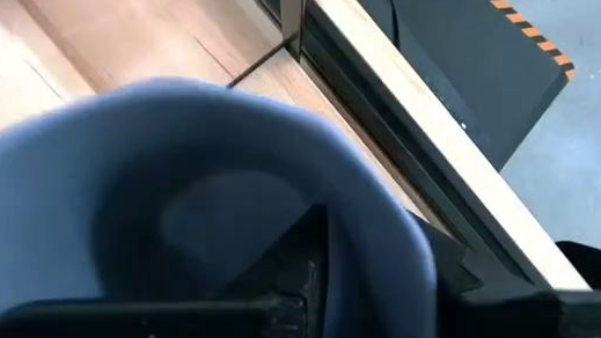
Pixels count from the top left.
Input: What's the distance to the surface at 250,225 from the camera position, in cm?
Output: Approx. 12.7 centimetres.
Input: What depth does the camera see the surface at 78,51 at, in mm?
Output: Approx. 203 millimetres.
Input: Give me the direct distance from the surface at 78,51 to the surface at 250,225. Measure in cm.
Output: Approx. 15.0 centimetres.
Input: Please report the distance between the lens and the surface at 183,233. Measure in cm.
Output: Approx. 13.1 centimetres.
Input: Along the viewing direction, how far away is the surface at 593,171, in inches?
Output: Approx. 43.0 inches.
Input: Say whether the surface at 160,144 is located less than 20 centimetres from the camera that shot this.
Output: Yep.
